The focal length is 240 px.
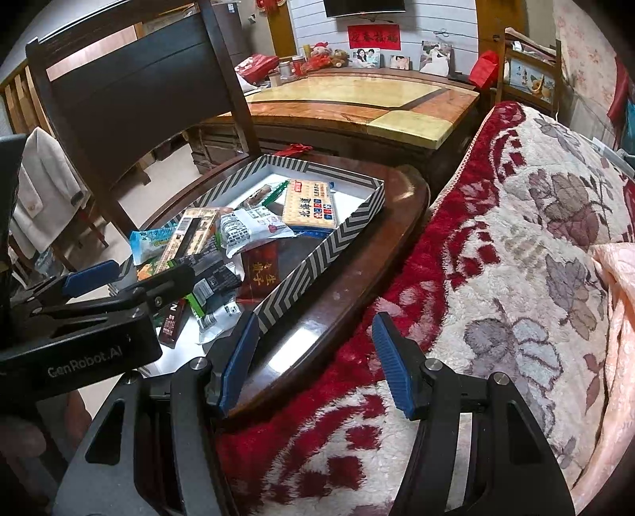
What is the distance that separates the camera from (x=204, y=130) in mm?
1049

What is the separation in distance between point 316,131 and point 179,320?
584 millimetres

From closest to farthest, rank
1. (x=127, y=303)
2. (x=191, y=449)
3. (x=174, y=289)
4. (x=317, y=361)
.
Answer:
(x=191, y=449)
(x=127, y=303)
(x=174, y=289)
(x=317, y=361)

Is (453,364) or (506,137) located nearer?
(453,364)

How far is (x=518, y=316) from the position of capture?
7.14 inches

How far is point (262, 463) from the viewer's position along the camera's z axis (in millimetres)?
144

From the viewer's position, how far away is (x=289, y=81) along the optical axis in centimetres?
111.4

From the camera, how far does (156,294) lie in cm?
9.8

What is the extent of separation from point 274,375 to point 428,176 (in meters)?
0.504

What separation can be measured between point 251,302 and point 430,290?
6.96 inches

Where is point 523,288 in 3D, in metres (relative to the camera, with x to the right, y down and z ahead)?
(0.233, 0.032, 0.198)

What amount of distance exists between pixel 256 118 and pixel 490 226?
741 millimetres

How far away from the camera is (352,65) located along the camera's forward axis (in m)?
1.609

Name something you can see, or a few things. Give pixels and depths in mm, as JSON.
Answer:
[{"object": "floral blanket", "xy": [516, 238], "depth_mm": 243}]

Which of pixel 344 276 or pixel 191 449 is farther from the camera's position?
pixel 344 276

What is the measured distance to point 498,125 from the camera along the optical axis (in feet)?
1.053

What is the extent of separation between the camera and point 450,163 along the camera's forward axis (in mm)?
530

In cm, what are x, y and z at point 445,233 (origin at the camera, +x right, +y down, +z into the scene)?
(16.4, -3.3, 27.7)
